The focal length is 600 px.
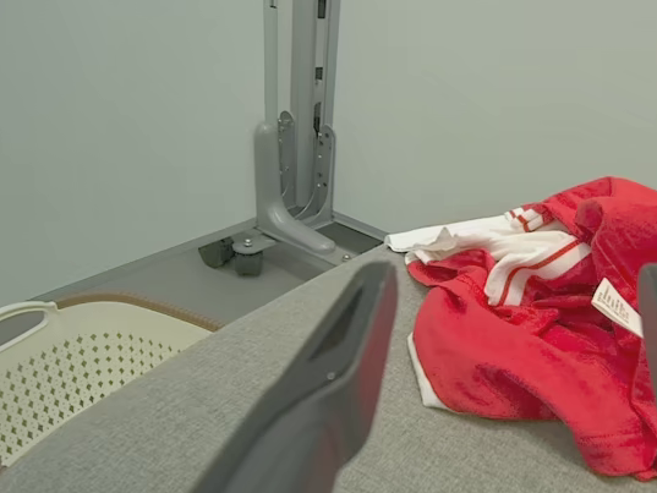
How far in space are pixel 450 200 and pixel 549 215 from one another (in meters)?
0.623

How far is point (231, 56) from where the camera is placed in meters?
0.946

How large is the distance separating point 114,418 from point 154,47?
0.635 meters

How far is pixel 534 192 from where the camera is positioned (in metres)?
0.881

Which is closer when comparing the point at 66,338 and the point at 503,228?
the point at 503,228

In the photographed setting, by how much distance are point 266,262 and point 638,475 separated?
89.3 cm

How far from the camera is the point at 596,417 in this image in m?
0.263

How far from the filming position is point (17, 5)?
28.85 inches

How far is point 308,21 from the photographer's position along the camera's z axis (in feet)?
3.330

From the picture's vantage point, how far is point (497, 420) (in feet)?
0.969

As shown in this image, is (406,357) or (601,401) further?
(406,357)

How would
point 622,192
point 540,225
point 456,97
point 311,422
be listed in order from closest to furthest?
1. point 311,422
2. point 622,192
3. point 540,225
4. point 456,97

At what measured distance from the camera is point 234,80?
963 millimetres

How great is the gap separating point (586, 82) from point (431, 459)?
2.187ft

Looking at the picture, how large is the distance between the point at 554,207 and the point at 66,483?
29.9 cm

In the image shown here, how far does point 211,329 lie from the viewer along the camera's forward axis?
2.403ft

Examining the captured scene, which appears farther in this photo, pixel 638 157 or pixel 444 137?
pixel 444 137

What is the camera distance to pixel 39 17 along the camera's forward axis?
0.753 meters

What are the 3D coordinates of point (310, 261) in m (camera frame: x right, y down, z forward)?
(-0.026, 0.024, 1.060)

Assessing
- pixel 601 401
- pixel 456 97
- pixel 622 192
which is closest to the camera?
pixel 601 401

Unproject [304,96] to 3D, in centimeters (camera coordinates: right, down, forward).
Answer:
(-3.7, -25.9, 107.8)

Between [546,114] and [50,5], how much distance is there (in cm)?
61.5

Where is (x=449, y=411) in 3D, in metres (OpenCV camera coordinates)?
(0.061, 0.085, 0.303)
